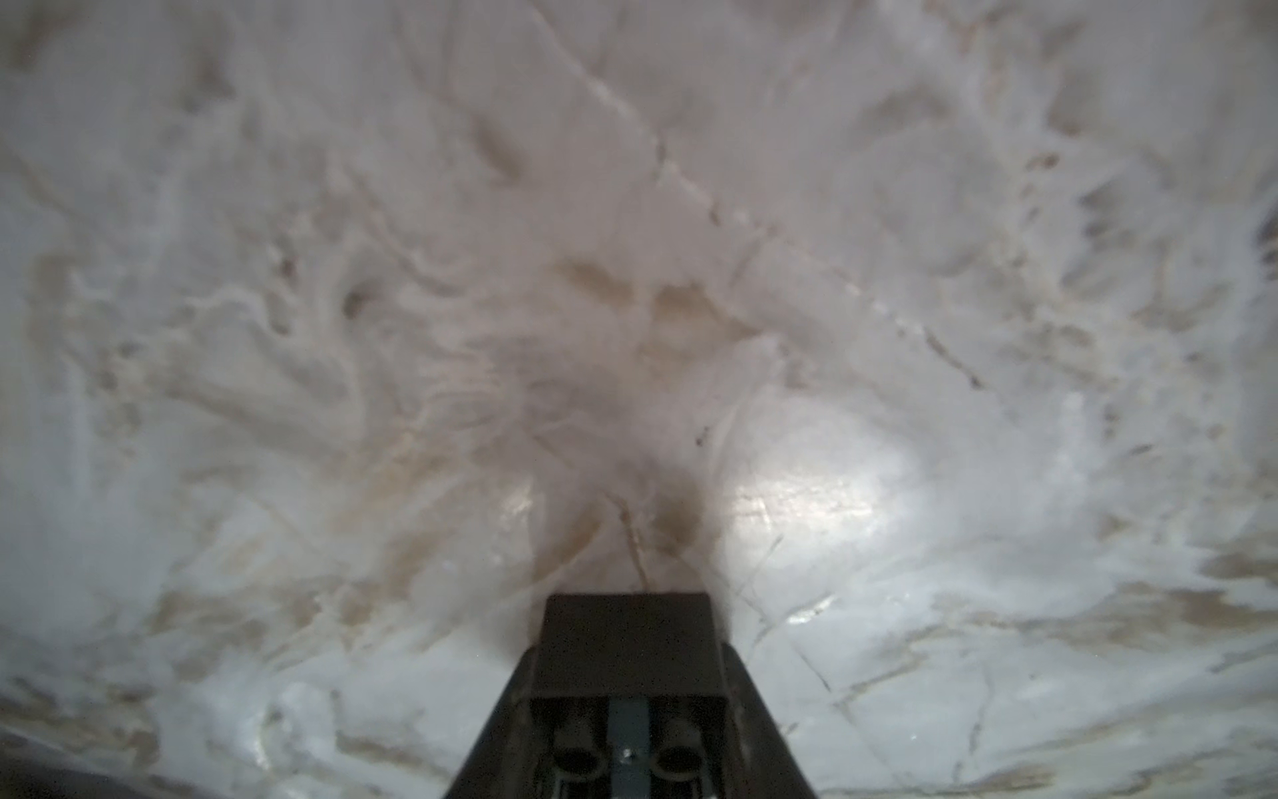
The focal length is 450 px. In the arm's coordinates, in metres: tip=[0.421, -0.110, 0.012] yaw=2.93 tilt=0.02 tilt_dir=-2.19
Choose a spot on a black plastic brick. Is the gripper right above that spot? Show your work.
Black plastic brick: at (625, 640)
Where the gripper would land: (631, 662)
Error right in the picture: about -0.001 m
Error up in the picture: about 0.019 m
Picture right, in the arm's axes = (cos(yaw), sin(yaw)) = (cos(2.93), sin(2.93)) = (-0.978, 0.210)
Picture up, in the arm's axes = (-sin(yaw), cos(yaw)) = (-0.210, -0.978)
Move = error right * picture right + error up * picture up = -0.001 * (-0.978, 0.210) + 0.019 * (-0.210, -0.978) = (-0.003, -0.019) m
Target = tip + move = (0.421, -0.110) + (-0.003, -0.019) = (0.418, -0.129) m
Distance to move = sqrt((-0.003)^2 + (-0.019)^2) = 0.019 m
Lined up (within 0.02 m)? 0.019 < 0.02, so yes
